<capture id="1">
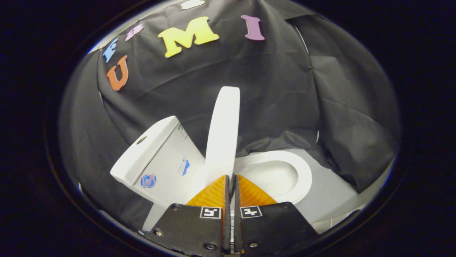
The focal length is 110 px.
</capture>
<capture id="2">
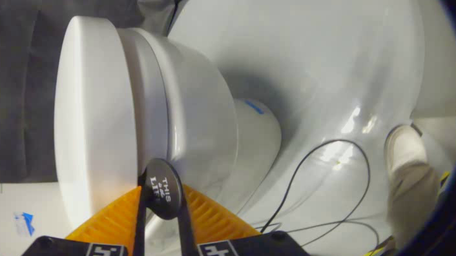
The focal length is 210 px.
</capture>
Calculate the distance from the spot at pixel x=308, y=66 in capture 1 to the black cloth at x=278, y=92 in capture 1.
38.1cm or so.
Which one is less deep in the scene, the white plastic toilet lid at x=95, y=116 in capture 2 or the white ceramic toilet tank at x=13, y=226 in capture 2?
The white plastic toilet lid is in front.
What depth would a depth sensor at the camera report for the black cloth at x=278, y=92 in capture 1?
The black cloth at x=278, y=92 in capture 1 sits about 83.3cm away.
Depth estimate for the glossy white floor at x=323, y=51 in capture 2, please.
Estimated at 44.3cm.
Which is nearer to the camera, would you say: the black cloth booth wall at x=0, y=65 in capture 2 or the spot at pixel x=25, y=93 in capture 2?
The black cloth booth wall at x=0, y=65 in capture 2 sits closer.
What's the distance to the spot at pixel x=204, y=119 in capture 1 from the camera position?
95.3cm, roughly.
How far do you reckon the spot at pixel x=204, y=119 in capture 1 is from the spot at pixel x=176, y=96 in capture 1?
~32.6cm
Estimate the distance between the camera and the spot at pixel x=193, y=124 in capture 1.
Depth: 97.1cm.
